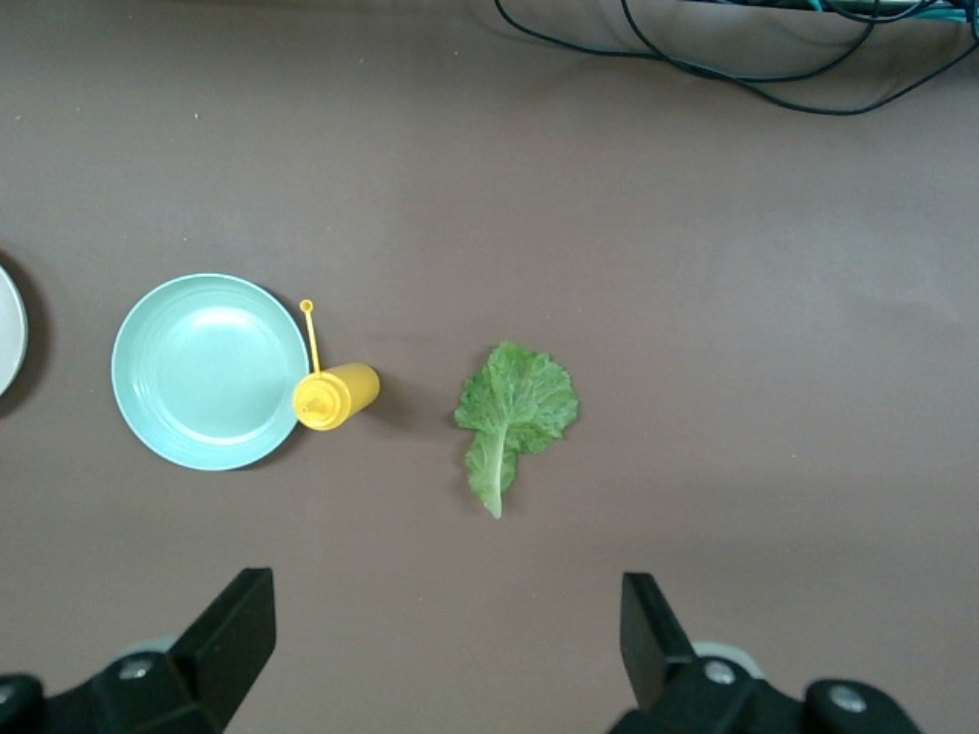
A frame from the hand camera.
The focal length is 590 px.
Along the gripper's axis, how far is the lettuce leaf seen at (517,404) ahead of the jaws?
43.7 cm
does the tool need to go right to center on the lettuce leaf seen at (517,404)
Yes
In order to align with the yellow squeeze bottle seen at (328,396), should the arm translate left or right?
Left
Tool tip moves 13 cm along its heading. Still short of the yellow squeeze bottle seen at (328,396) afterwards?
Yes
